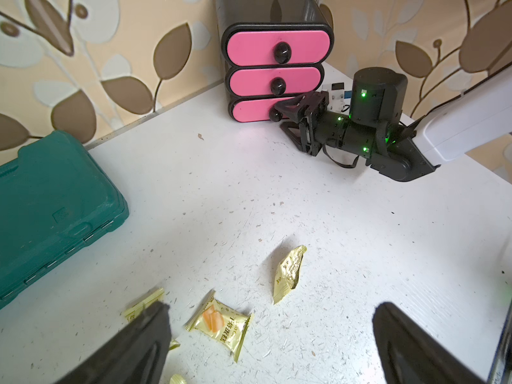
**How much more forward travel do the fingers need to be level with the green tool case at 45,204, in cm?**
19.6 centimetres

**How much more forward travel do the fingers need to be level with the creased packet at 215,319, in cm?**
11.9 centimetres

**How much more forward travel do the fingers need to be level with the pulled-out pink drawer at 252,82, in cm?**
38.6 centimetres

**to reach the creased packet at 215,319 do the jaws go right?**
no

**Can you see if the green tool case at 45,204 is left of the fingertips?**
yes

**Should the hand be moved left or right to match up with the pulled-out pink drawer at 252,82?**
left

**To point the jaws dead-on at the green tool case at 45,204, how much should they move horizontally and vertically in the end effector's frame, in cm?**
left by 31.8 centimetres, down by 6.2 centimetres

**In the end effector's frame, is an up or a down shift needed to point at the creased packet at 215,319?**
down

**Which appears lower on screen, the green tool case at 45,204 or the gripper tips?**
the gripper tips

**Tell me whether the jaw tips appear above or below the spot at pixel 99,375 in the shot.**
above

